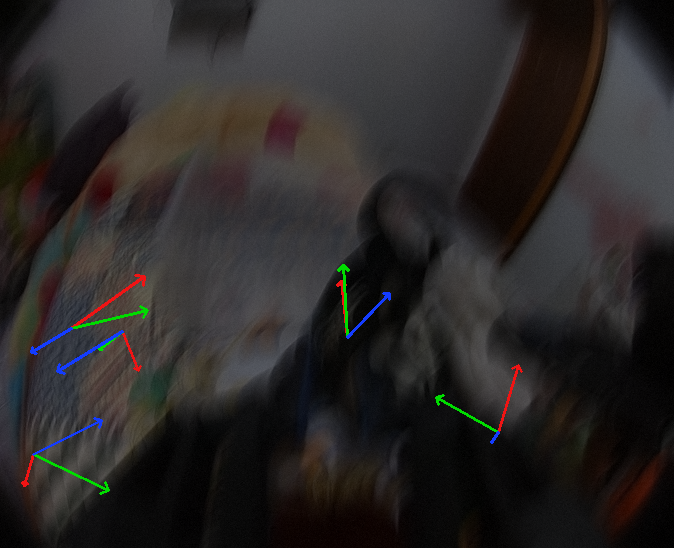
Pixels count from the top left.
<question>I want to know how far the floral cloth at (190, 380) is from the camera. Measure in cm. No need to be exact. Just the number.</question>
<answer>11</answer>
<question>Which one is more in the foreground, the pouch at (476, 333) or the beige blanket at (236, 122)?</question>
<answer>pouch</answer>
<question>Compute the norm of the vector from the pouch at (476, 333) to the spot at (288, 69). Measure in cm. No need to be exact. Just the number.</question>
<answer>149</answer>
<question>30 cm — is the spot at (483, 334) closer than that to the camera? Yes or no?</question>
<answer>yes</answer>
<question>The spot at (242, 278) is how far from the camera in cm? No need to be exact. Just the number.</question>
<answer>12</answer>
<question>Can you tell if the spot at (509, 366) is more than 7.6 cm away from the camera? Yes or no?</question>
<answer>yes</answer>
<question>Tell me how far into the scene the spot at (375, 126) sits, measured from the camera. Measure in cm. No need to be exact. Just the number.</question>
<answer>149</answer>
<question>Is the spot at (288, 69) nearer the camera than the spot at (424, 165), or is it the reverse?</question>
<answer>spot at (288, 69)</answer>
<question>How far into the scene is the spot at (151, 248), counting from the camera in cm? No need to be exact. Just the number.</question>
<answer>9</answer>
